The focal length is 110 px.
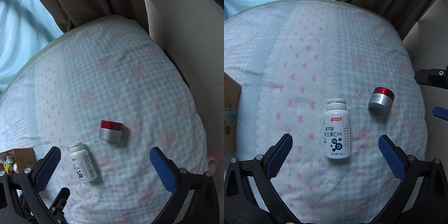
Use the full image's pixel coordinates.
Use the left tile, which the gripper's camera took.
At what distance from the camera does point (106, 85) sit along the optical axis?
0.918ft

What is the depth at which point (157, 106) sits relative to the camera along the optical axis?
239 millimetres

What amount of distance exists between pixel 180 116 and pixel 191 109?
0.145ft

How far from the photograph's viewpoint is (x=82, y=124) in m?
0.28

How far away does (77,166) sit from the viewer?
0.22m

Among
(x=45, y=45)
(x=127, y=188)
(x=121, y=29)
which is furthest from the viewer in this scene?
(x=45, y=45)

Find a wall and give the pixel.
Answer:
(199, 51)

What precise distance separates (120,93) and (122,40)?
8.06 inches

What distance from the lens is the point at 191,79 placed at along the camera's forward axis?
0.35m

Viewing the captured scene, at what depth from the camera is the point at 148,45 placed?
28.9 centimetres

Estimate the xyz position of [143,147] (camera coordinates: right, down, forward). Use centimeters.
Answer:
(7.3, 8.1, 22.8)

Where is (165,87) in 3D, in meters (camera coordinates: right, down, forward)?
(0.138, -0.063, 0.246)

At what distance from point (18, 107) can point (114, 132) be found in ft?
1.68

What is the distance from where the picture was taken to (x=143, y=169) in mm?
217

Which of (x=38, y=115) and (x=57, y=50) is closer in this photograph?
(x=38, y=115)

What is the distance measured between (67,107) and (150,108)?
23.3 cm

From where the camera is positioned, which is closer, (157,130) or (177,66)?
(157,130)

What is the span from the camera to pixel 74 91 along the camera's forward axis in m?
0.30
